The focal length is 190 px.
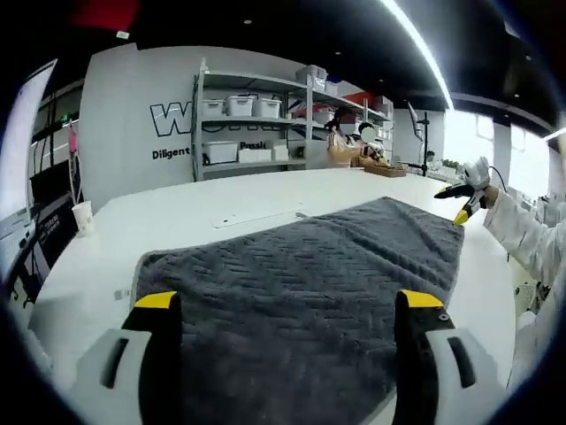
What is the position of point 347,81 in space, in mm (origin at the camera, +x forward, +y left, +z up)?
(3577, -1475, 3179)

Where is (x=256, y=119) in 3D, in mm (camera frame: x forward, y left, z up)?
(1995, 359, 1088)

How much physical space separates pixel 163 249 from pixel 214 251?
0.11 metres

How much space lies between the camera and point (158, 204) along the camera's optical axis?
0.53m

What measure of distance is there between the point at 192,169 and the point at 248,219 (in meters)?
2.31

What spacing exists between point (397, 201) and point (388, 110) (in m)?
4.82

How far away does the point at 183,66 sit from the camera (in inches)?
66.88

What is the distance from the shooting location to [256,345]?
0.14 m

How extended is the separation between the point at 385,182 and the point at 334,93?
8.424 feet

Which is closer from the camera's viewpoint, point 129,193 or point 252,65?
point 129,193

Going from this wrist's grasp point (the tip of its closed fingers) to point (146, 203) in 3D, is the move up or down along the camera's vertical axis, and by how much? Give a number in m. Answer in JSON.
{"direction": "up", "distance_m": 0.085}

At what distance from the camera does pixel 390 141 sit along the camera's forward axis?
13.421ft

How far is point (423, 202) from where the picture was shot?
1.975 ft

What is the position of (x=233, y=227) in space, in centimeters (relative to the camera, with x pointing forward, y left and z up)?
(38.7, 11.4, -3.3)

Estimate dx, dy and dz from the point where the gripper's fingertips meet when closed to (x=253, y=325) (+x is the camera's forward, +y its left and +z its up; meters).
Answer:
(0.036, 0.031, -0.062)

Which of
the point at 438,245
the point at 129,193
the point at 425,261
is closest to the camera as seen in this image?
the point at 425,261

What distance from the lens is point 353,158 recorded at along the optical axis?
1.56m

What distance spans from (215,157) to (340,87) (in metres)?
3.38

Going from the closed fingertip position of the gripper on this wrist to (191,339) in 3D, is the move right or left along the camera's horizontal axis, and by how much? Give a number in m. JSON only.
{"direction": "left", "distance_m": 0.089}

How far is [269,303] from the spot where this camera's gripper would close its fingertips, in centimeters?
8.5

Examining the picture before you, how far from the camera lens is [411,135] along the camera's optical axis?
4473mm

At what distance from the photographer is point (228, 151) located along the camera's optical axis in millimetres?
2190

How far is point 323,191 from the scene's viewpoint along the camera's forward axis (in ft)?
2.27

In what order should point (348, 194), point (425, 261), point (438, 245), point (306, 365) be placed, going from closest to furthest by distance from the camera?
1. point (306, 365)
2. point (425, 261)
3. point (438, 245)
4. point (348, 194)

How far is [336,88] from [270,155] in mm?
1753

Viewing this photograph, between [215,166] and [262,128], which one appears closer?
[215,166]

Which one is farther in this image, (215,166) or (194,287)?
(215,166)
